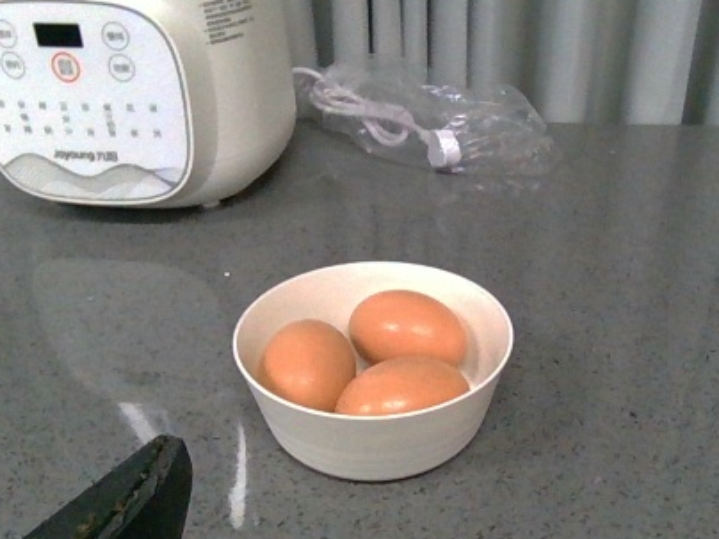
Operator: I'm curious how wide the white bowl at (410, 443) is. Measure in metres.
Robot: Probably around 0.108 m.
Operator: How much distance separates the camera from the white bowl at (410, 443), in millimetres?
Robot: About 267 mm from the camera.
